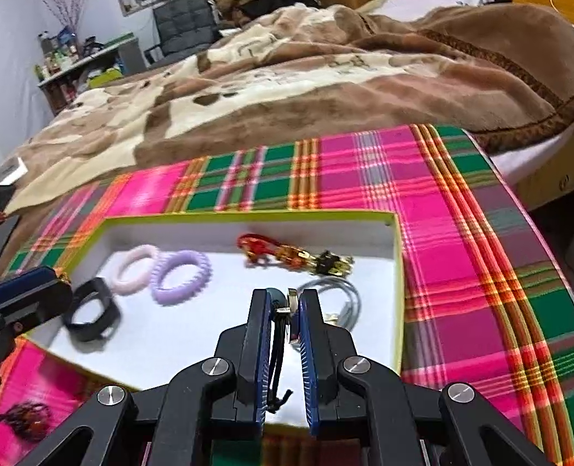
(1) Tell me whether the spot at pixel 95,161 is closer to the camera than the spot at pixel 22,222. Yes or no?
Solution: no
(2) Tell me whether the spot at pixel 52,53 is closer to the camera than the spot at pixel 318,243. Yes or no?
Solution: no
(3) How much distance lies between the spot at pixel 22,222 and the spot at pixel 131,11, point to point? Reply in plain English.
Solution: Straight-line distance, the spot at pixel 22,222 to the spot at pixel 131,11: 7.7 ft.
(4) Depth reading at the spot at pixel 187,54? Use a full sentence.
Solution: From the viewpoint of this photo, the spot at pixel 187,54 is 6.3 ft away.
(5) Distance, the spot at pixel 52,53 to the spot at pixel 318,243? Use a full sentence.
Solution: In the real scene, the spot at pixel 52,53 and the spot at pixel 318,243 are separated by 9.3 ft, point to point.
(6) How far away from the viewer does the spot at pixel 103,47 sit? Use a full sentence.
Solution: The spot at pixel 103,47 appears at a camera distance of 6.6 ft.
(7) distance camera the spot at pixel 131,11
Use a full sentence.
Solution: From where the picture was taken, the spot at pixel 131,11 is about 6.7 ft away.
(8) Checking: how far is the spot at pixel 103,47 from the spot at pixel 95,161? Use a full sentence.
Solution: The real-world distance between the spot at pixel 103,47 and the spot at pixel 95,161 is approximately 6.7 ft.
